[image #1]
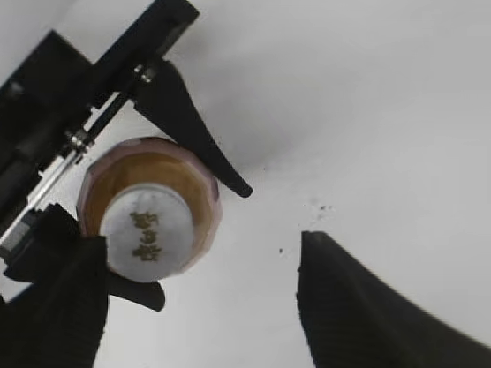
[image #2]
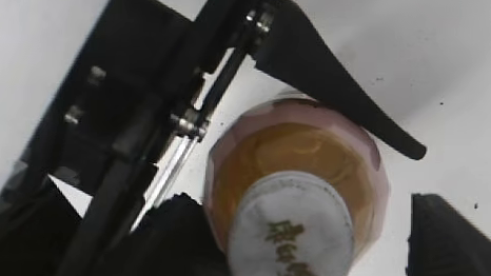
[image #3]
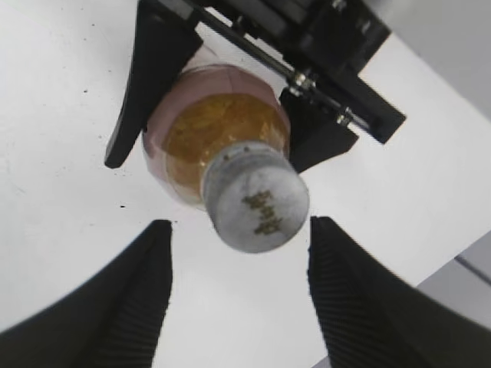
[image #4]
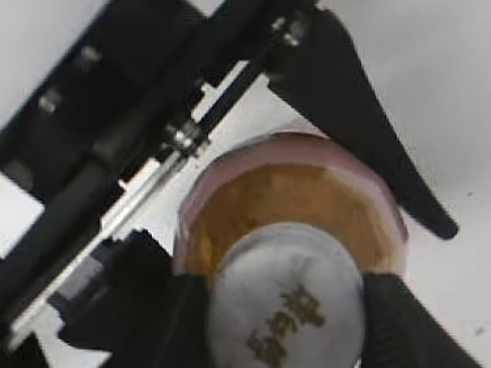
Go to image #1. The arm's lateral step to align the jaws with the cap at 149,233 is 0.016 m to the left.
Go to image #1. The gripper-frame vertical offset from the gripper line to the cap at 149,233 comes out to 0.007 m up.
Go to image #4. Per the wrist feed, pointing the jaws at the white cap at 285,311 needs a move up.
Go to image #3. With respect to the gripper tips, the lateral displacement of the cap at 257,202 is 0.003 m to the right.
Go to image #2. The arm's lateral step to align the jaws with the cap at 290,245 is 0.003 m to the left.
